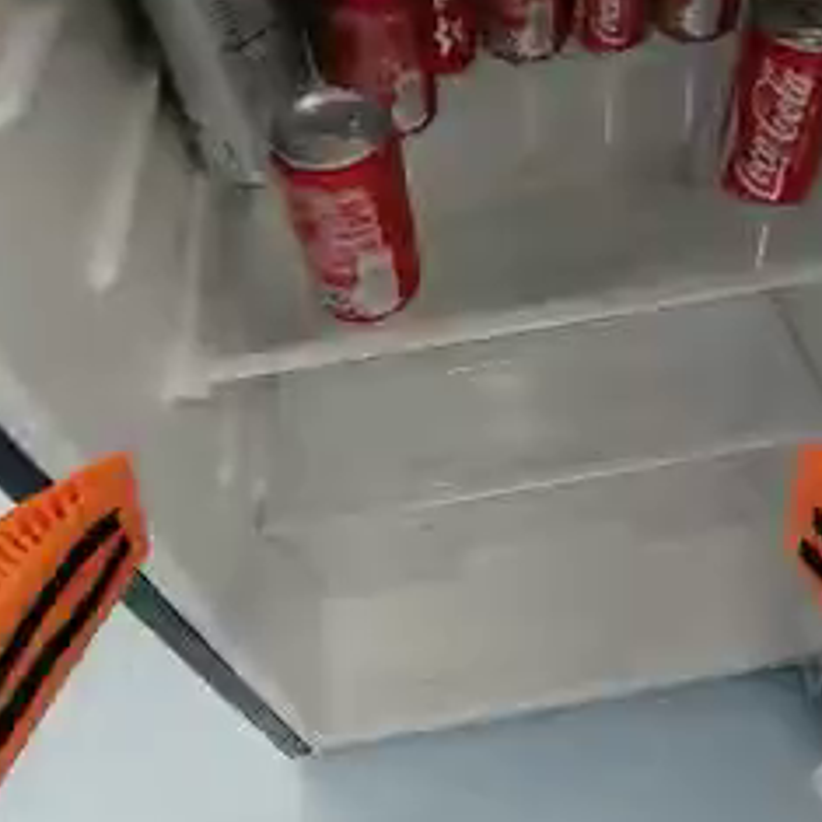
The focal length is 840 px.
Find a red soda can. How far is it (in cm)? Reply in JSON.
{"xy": [337, 152], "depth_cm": 36.1}
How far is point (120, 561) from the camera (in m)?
0.17
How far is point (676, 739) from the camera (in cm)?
63.3
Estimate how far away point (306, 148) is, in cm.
36.3
